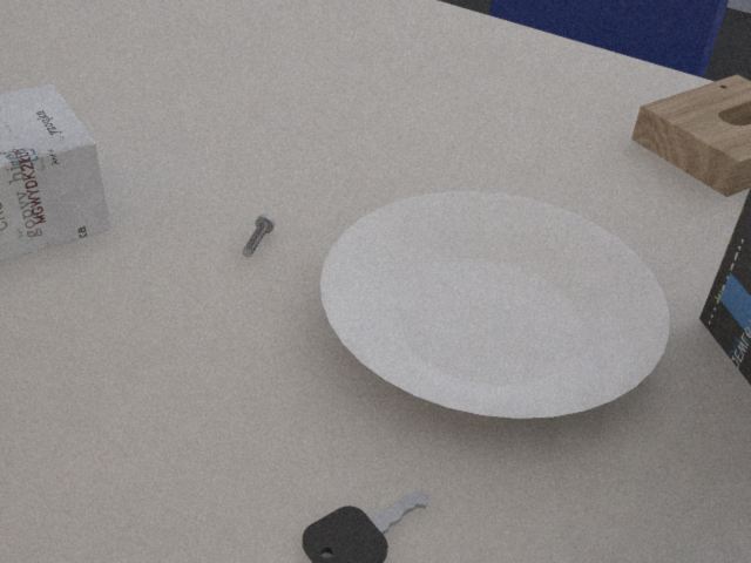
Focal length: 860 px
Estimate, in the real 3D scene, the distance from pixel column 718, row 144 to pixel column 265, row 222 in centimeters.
24.9

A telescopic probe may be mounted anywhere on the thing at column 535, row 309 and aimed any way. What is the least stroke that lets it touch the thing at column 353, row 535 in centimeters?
3.1

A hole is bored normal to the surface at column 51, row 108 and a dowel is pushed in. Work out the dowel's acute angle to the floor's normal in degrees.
0

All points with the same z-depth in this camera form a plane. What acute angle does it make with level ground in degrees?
51

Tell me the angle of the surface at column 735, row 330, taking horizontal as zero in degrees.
90

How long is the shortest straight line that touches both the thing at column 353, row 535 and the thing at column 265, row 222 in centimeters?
14.5

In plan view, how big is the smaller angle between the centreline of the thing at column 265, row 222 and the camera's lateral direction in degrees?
76

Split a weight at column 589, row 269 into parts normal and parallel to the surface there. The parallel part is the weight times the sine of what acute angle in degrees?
31

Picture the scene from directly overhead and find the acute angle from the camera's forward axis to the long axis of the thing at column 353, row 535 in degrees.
51

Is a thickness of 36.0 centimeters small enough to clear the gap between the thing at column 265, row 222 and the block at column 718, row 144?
no

